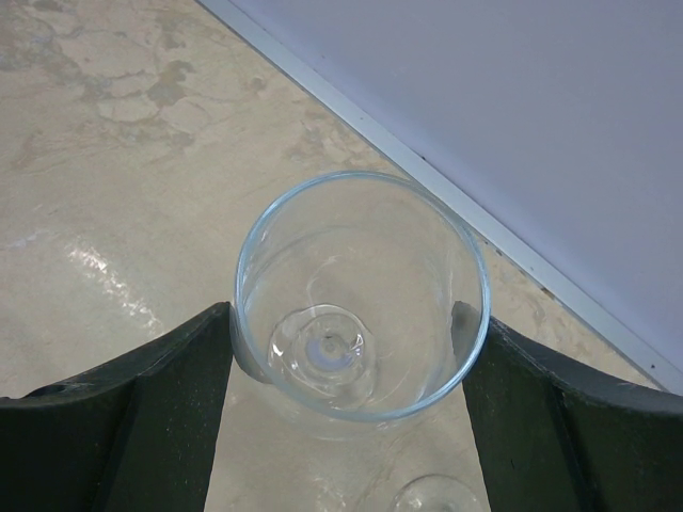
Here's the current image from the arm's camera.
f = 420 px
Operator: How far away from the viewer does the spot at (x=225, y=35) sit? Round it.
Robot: 0.36 m.
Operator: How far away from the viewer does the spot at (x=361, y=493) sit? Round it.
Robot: 0.27 m.
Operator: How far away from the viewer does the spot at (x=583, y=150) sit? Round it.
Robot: 0.27 m.
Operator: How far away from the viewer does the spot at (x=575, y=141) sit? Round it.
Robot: 0.27 m.
